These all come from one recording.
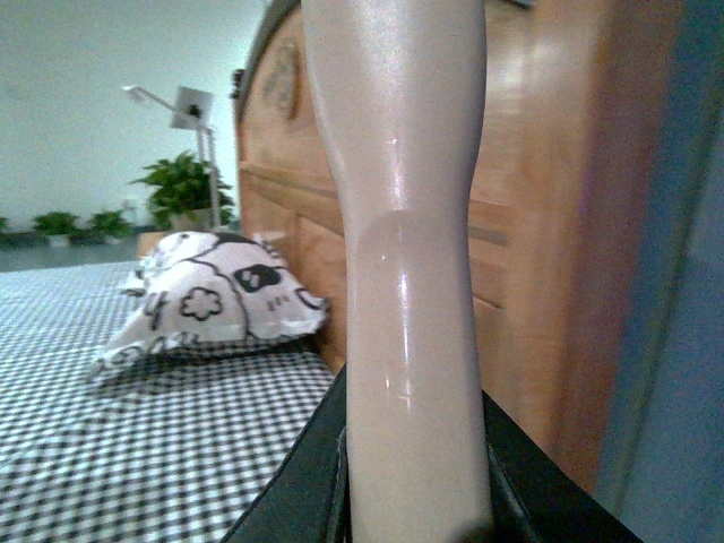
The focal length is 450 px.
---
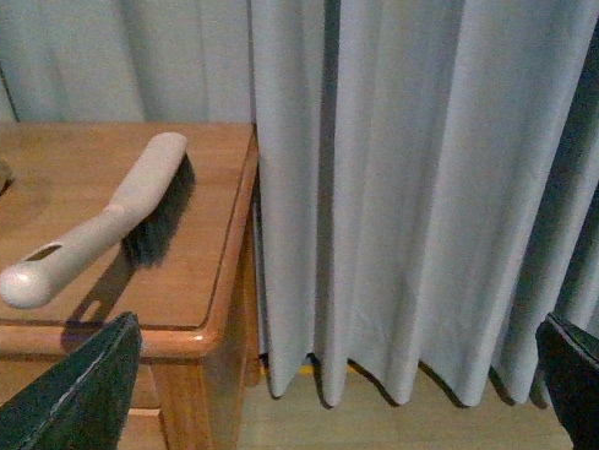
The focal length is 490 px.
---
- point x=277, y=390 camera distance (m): 0.928
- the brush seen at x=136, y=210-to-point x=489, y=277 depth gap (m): 0.359
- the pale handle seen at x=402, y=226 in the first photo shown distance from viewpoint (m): 0.081
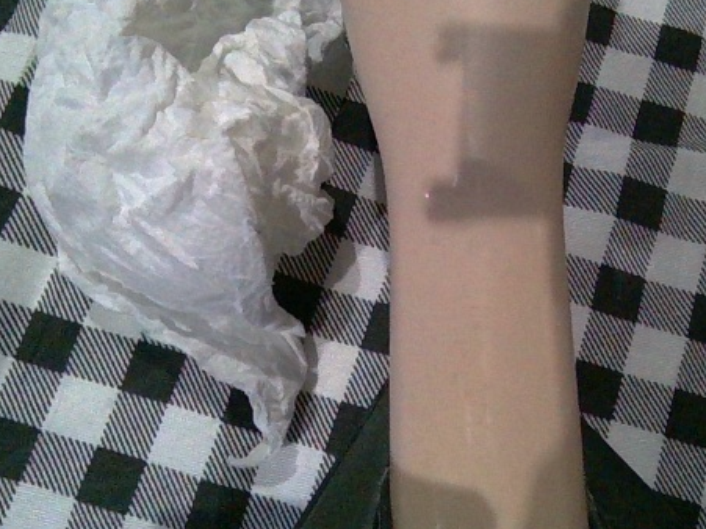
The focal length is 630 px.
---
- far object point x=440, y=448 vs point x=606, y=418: point x=606, y=418
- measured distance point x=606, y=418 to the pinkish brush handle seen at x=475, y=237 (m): 0.062
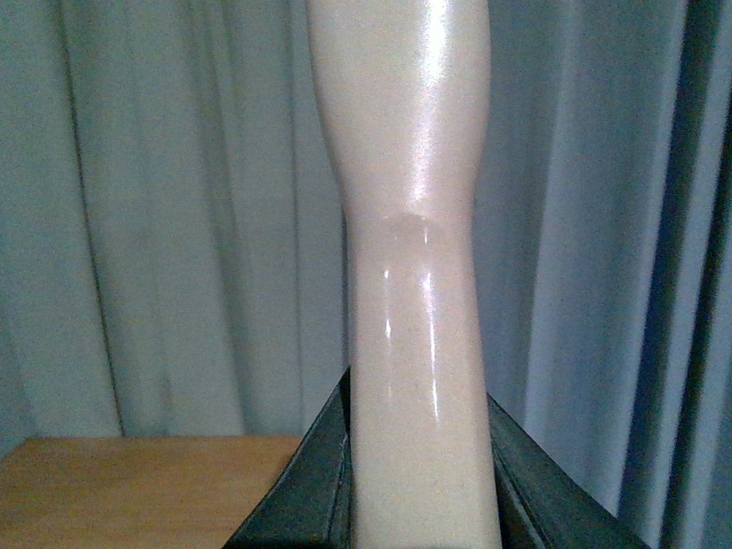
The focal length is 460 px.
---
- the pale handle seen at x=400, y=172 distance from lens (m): 0.084
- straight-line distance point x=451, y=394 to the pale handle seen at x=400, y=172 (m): 0.041
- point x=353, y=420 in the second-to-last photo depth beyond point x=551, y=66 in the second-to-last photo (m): 0.034
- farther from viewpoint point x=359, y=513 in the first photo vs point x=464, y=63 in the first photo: point x=464, y=63 in the first photo
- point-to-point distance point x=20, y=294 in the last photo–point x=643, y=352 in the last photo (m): 0.846
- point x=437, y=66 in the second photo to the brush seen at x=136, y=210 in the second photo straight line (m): 0.441
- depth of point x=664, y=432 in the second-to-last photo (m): 0.116
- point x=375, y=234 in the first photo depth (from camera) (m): 0.083
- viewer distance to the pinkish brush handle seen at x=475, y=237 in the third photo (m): 0.078
